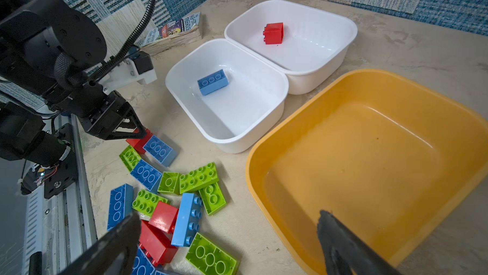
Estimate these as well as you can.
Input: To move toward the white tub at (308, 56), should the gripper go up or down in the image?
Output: Up.
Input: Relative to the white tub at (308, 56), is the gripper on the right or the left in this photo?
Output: Left.
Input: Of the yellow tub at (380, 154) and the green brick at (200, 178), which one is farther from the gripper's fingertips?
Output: The yellow tub.
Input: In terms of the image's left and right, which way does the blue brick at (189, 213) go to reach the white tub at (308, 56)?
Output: Right.
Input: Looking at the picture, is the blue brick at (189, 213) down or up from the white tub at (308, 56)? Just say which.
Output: Down.
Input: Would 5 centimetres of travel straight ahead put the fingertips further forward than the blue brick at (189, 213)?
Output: No.
